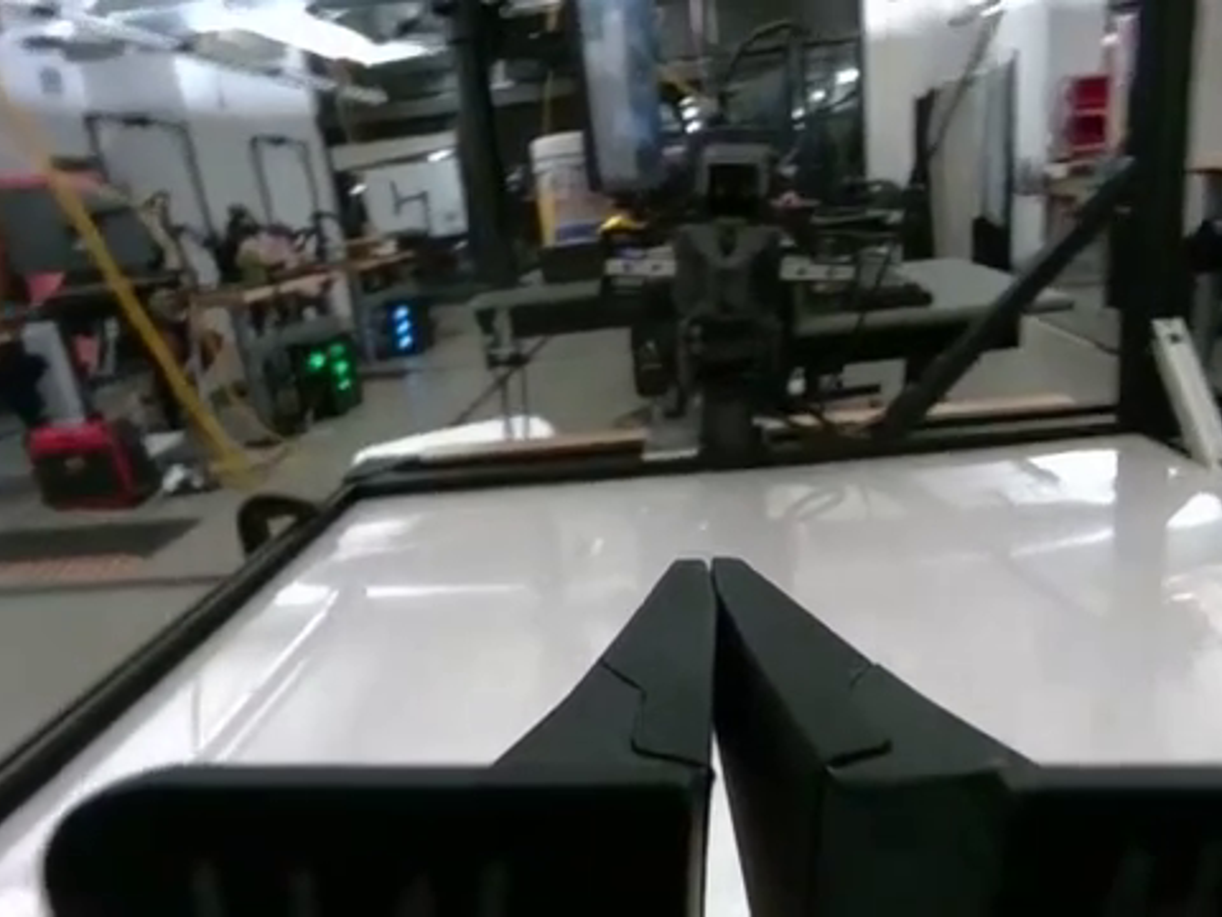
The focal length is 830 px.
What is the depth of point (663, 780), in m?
0.037
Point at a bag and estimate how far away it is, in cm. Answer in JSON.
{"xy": [98, 472], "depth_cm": 385.5}
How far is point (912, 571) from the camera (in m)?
0.529
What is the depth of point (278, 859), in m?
0.036
